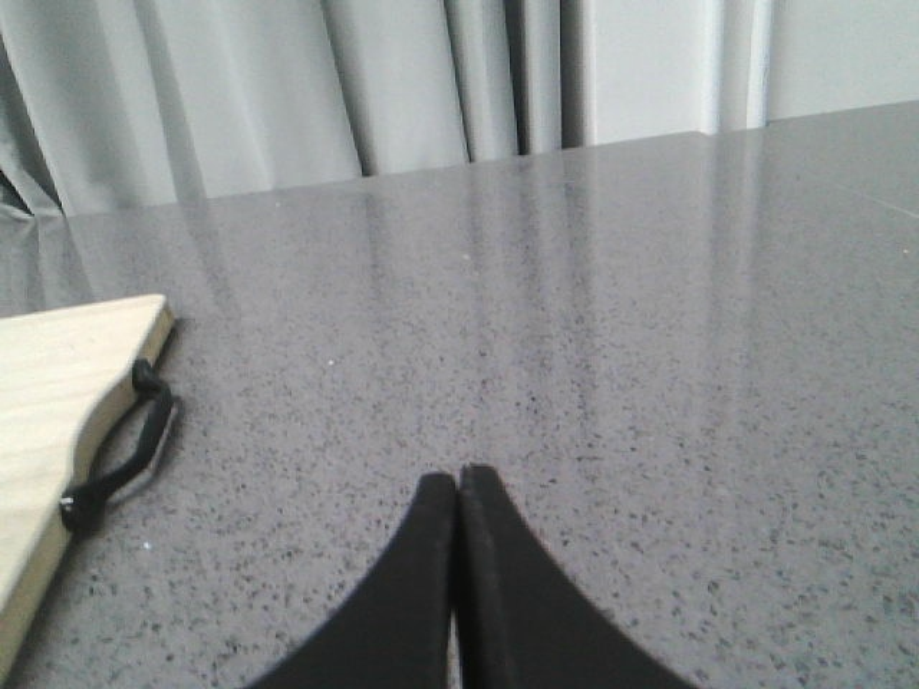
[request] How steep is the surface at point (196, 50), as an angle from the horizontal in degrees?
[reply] 88
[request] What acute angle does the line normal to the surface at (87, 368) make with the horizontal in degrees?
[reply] 89
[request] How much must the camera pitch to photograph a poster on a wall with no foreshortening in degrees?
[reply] 27
